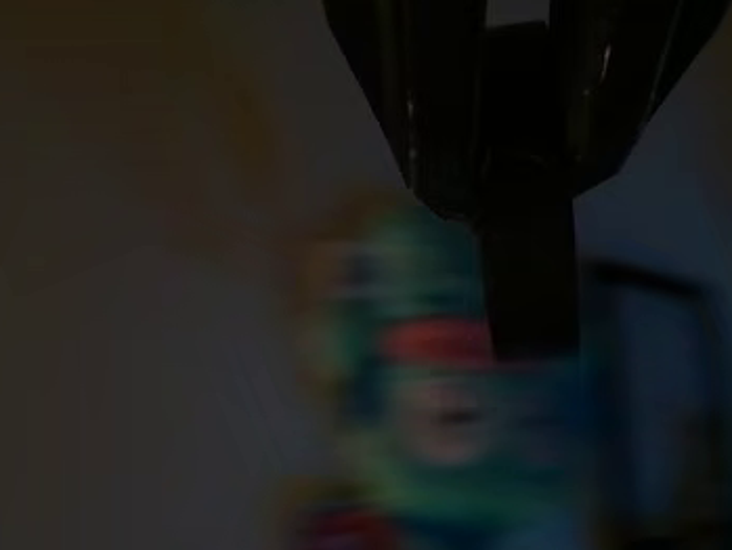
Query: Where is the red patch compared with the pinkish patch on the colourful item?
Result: The red patch is just above the pinkish patch.
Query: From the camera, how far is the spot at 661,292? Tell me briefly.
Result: It's roughly 11.3 inches from the lens.
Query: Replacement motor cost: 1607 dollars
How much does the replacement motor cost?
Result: 1607 dollars
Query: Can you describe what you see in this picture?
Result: It is a dark, blurry view with a black gripper reaching down from the top toward a colourful, mostly teal and green item with a red patch, against a dim greyish background.
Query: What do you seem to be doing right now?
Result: I seem to be reaching toward or handling a colourful item with my gripper, though the blur makes it hard to be sure.
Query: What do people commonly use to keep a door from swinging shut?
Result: A doorstop
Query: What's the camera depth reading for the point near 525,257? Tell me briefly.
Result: Somewhere near 3.7 inches.
